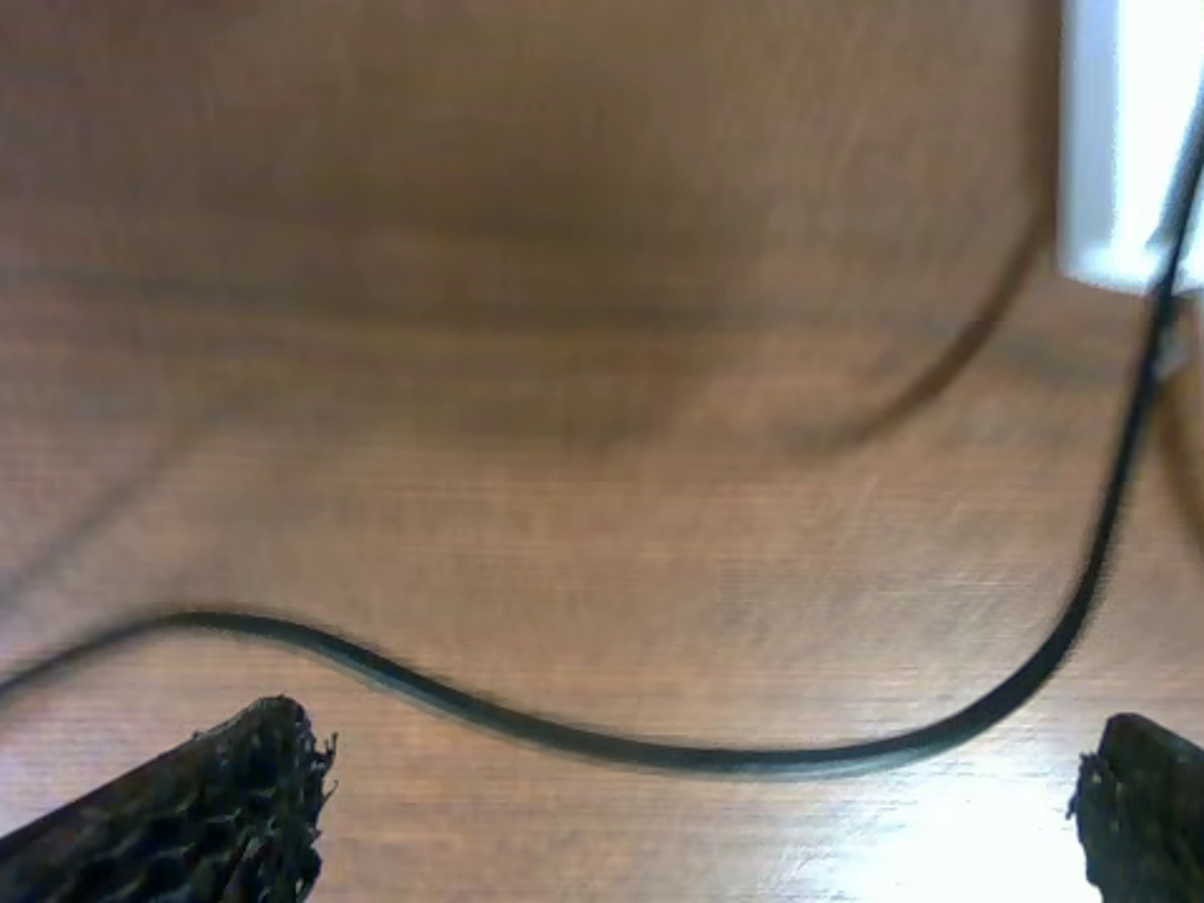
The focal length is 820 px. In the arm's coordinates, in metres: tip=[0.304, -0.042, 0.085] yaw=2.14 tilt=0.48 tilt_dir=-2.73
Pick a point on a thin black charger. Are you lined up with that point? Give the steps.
Thin black charger: pixel (743, 756)
Spot straight below the gripper: (677, 613)
Gap right in the image ≈ 0.016 m
Gap up in the image ≈ -0.034 m
Image right, in the arm's axes = (cos(yaw), sin(yaw)) = (cos(2.14), sin(2.14)) = (-0.539, 0.842)
Image up, in the arm's axes = (-sin(yaw), cos(yaw)) = (-0.842, -0.539)
Move = gap right × image right + gap up × image up = 0.016 × (-0.539, 0.842) + (-0.034) × (-0.842, -0.539) = (0.020, 0.032) m
New position = tip + move = (0.304, -0.042) + (0.020, 0.032) = (0.324, -0.010) m
Distance to move = √(0.020² + 0.032²) = 0.038 m
Lined up (within 0.02 m)? 0.038 ≥ 0.02, so no
